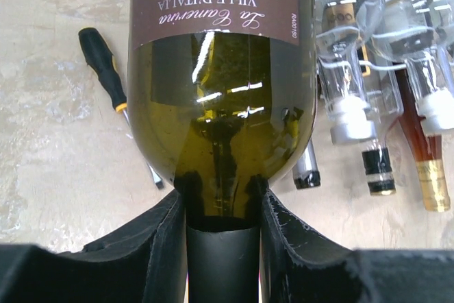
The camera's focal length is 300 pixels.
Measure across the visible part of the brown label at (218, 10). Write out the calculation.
Physical span ~ 5.6 cm
Endpoints: (131, 10), (298, 10)
Apparent span = 298 - 131 = 167 px
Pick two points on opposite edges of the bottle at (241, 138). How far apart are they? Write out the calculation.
Physical span ~ 6.3 cm
Endpoints: (135, 138), (309, 138)
Apparent span = 309 - 135 = 174 px
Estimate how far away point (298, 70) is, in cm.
9.8
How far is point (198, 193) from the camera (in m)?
0.102
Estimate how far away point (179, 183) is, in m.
0.105
